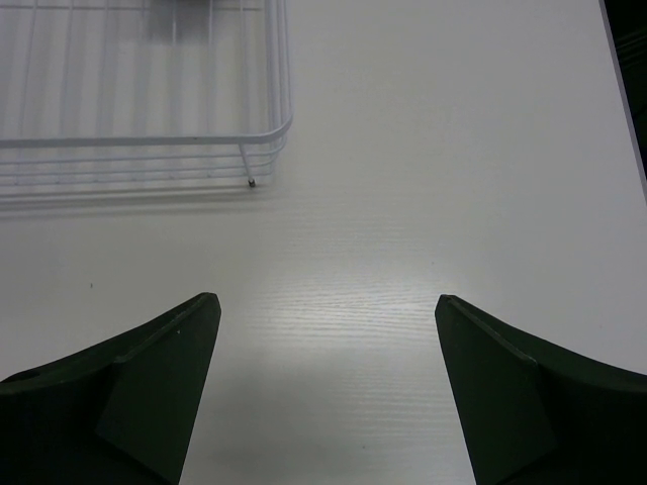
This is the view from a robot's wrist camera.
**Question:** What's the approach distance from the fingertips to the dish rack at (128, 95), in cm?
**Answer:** 26.0 cm

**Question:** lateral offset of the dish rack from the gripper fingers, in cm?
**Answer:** 17.8 cm to the left

